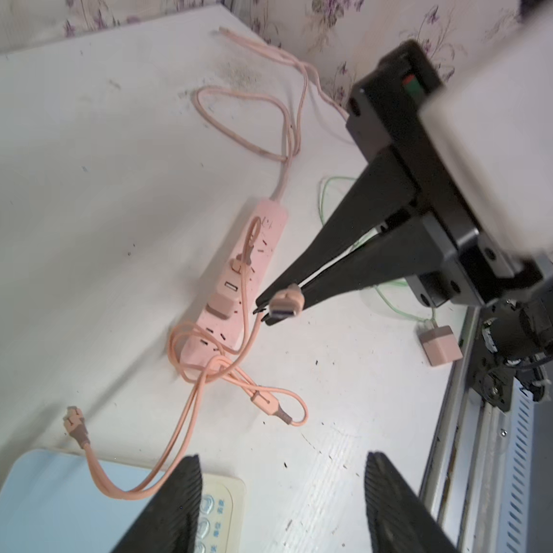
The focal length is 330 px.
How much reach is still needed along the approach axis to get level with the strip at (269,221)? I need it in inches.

13.4 inches ahead.

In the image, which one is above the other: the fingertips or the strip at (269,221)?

The strip at (269,221) appears above the fingertips in the image.

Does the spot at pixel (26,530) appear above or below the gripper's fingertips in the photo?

In the photo, the spot at pixel (26,530) is below the gripper's fingertips.

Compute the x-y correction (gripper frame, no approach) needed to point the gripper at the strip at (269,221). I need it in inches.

Go 0.8 inches to the left and 1.2 inches down.

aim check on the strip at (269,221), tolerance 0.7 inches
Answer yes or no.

No.

